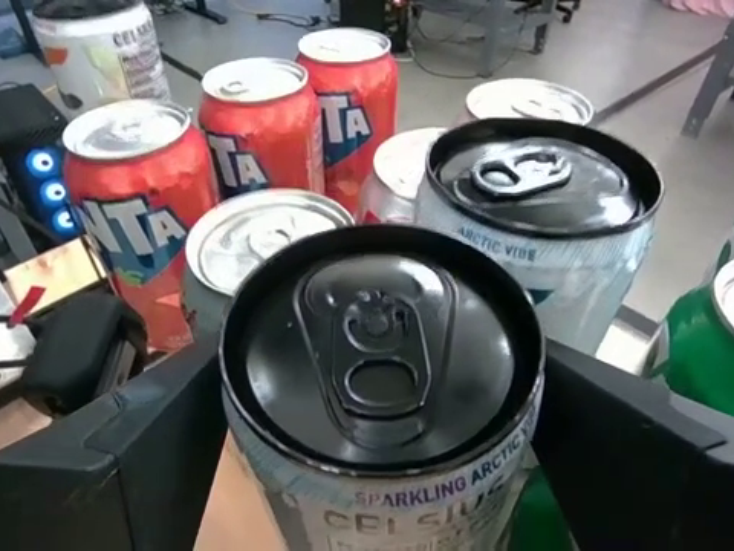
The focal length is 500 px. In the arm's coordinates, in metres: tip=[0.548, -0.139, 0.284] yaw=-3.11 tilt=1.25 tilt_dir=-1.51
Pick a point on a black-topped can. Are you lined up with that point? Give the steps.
Black-topped can: at (381, 335)
Going straight down, the gripper lands at: (383, 354)
Error right in the picture: about -0.002 m
Error up in the picture: about -0.017 m (measured in the arm's xy plane; from this camera angle, the point appears above the landing spot)
Picture right, in the arm's axes = (cos(yaw), sin(yaw)) = (cos(-3.11), sin(-3.11)) = (-1.000, -0.032)
Picture up, in the arm's axes = (-sin(yaw), cos(yaw)) = (0.032, -1.000)
Move = error right * picture right + error up * picture up = -0.002 * (-1.000, -0.032) + (-0.017) * (0.032, -1.000) = (0.001, 0.017) m
New position = tip + move = (0.548, -0.139) + (0.001, 0.017) = (0.549, -0.122) m
Distance to move = sqrt(0.001^2 + 0.017^2) = 0.017 m
Lined up (within 0.02 m)? 0.017 < 0.02, so yes
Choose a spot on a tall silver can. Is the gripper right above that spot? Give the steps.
Tall silver can: at (266, 219)
Going straight down, the gripper lands at: (383, 354)
Error right in the picture: about -0.034 m
Error up in the picture: about 0.065 m
Picture right, in the arm's axes = (cos(yaw), sin(yaw)) = (cos(-3.11), sin(-3.11)) = (-1.000, -0.032)
Picture up, in the arm's axes = (-sin(yaw), cos(yaw)) = (0.032, -1.000)
Move = error right * picture right + error up * picture up = -0.034 * (-1.000, -0.032) + 0.065 * (0.032, -1.000) = (0.036, -0.064) m
New position = tip + move = (0.548, -0.139) + (0.036, -0.064) = (0.584, -0.203) m
Distance to move = sqrt(0.036^2 + (-0.064)^2) = 0.073 m
Lined up (within 0.02 m)? 0.073 >= 0.02, so no
